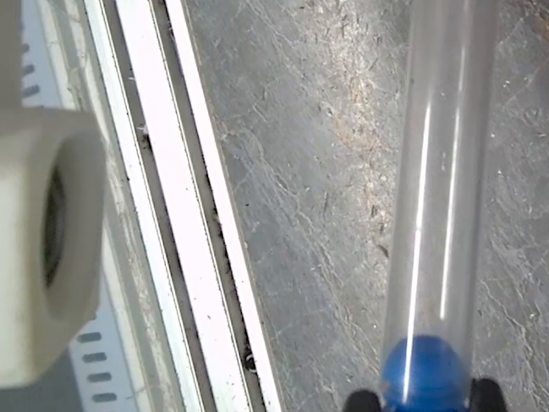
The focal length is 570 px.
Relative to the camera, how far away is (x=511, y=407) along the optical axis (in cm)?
24.9

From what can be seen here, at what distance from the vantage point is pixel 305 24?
0.26 meters

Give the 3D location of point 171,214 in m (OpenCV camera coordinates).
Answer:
(-0.049, 0.002, 0.321)

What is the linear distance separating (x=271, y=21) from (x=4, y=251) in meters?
0.21

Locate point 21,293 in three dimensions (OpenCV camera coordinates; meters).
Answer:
(-0.027, 0.008, 0.075)

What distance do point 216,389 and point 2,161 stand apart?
274 millimetres

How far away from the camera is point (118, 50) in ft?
1.05

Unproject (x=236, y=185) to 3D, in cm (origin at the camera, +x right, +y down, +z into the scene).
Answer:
(-1.6, -1.1, 29.4)

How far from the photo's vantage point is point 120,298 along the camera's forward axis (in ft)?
1.13

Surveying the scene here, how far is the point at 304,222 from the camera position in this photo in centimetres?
28.1

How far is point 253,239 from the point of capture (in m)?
0.30

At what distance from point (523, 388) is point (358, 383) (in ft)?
0.26

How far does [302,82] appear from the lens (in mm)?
265

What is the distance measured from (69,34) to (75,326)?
0.892 feet

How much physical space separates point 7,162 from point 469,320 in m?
0.07

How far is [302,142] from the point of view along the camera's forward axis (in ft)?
0.89

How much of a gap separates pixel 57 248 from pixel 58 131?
0.045ft

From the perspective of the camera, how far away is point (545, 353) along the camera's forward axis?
0.773ft
